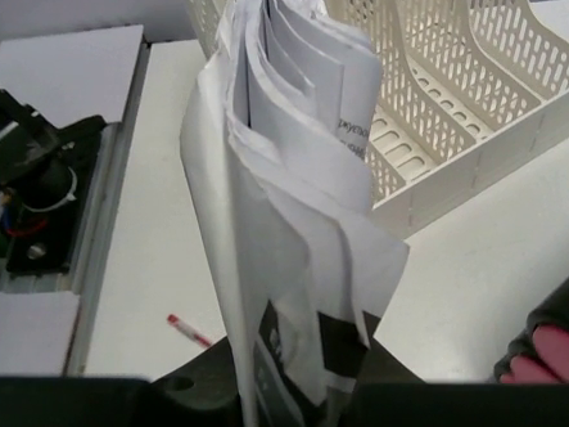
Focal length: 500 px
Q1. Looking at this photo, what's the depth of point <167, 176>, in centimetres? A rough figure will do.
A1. 61 centimetres

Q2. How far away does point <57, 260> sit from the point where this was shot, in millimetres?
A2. 563 millimetres

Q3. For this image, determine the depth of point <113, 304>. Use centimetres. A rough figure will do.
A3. 53 centimetres

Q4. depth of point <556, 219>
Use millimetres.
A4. 493 millimetres

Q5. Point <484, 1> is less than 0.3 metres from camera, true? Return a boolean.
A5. False

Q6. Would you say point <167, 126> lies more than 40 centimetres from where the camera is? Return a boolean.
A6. True

